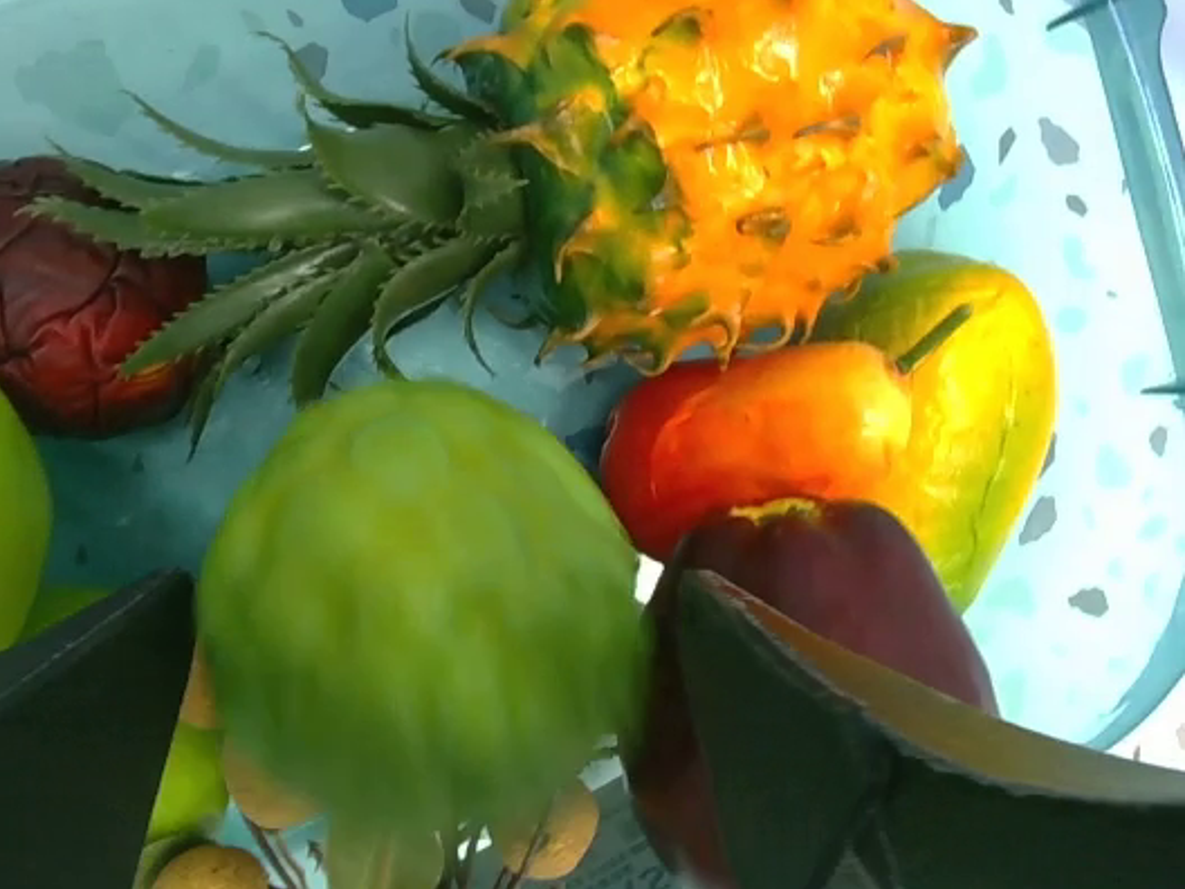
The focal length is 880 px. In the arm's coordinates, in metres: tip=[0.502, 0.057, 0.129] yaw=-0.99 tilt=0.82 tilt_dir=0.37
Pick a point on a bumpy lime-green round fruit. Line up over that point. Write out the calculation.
Bumpy lime-green round fruit: pixel (418, 625)
Going straight down, the gripper lands at: (433, 587)
Gap right in the image ≈ -0.007 m
Gap up in the image ≈ 0.001 m
Image right, in the arm's axes = (cos(yaw), sin(yaw)) = (cos(-0.99), sin(-0.99)) = (0.549, -0.836)
Image up, in the arm's axes = (-sin(yaw), cos(yaw)) = (0.836, 0.549)
Move = gap right * image right + gap up * image up = -0.007 * (0.549, -0.836) + 0.001 * (0.836, 0.549) = (-0.003, 0.006) m
Target = tip + move = (0.502, 0.057) + (-0.003, 0.006) = (0.499, 0.063) m
Distance to move = sqrt((-0.003)^2 + 0.006^2) = 0.007 m
Already lined up (within 0.02 m)? 0.007 < 0.02, so yes
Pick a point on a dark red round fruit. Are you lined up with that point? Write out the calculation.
Dark red round fruit: pixel (50, 306)
Going straight down, the gripper lands at: (433, 587)
Gap right in the image ≈ -0.070 m
Gap up in the image ≈ 0.051 m
Image right, in the arm's axes = (cos(yaw), sin(yaw)) = (cos(-0.99), sin(-0.99)) = (0.549, -0.836)
Image up, in the arm's axes = (-sin(yaw), cos(yaw)) = (0.836, 0.549)
Move = gap right * image right + gap up * image up = -0.070 * (0.549, -0.836) + 0.051 * (0.836, 0.549) = (0.004, 0.087) m
Target = tip + move = (0.502, 0.057) + (0.004, 0.087) = (0.506, 0.144) m
Distance to move = sqrt(0.004^2 + 0.087^2) = 0.087 m
Lined up (within 0.02 m)? 0.087 >= 0.02, so no
